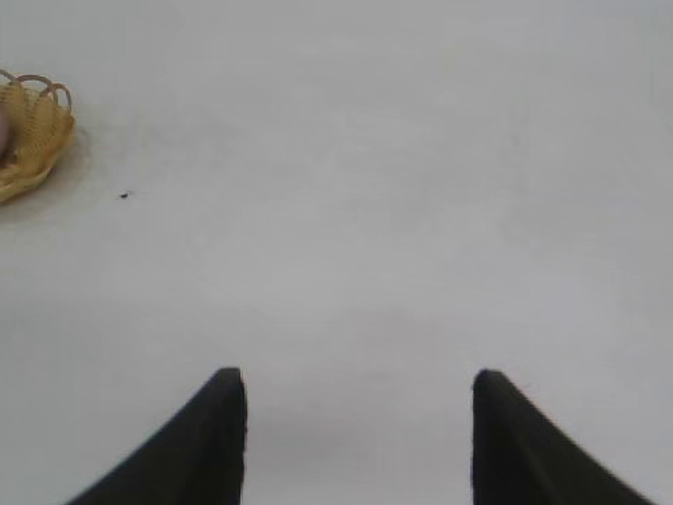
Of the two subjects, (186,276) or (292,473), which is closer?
(292,473)

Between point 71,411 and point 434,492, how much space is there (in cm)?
18.6

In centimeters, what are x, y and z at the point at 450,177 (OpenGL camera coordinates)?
(7.6, 5.0, -45.5)

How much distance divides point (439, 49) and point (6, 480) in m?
0.422

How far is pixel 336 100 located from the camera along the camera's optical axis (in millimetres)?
515

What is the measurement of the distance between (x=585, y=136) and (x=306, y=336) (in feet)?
0.809

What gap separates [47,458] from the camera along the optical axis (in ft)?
1.129

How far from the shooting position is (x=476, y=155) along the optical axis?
467mm

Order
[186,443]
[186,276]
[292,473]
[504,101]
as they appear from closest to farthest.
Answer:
1. [186,443]
2. [292,473]
3. [186,276]
4. [504,101]

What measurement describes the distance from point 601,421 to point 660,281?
0.332 feet

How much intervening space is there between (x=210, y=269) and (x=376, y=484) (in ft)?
0.535

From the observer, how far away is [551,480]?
8.5 centimetres

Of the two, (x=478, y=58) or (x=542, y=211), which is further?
(x=478, y=58)

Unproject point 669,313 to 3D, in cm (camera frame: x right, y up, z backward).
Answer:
(18.4, -3.4, -37.8)

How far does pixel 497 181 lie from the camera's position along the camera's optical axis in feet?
1.478

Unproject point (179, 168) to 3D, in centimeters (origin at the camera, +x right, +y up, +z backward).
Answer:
(-10.7, 5.7, -47.4)

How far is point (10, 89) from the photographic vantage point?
50.5cm

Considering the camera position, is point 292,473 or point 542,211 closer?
point 292,473

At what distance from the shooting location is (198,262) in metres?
0.419

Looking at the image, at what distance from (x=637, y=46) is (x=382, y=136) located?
22.8cm

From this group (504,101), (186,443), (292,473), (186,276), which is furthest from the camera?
(504,101)

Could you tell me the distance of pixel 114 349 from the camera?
0.383 metres

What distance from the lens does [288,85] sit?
1.740 ft
